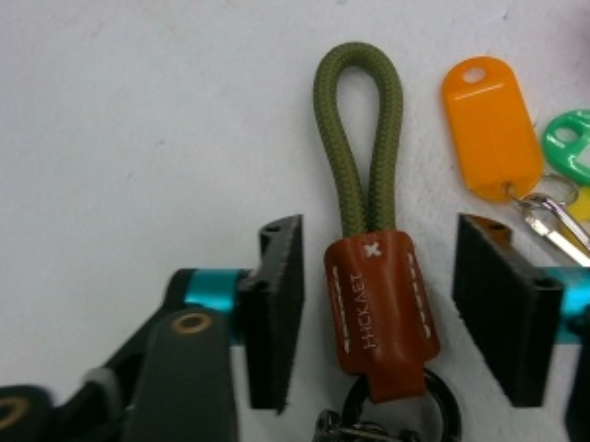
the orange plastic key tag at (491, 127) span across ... 2.2 cm
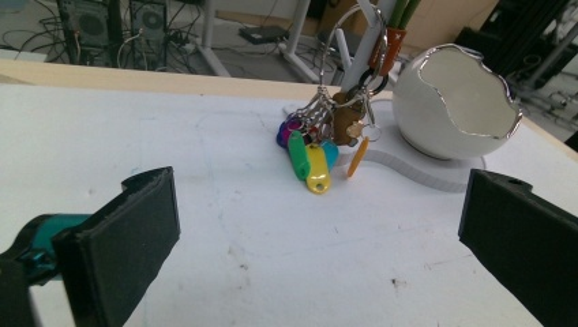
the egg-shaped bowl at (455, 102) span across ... 12.7 cm
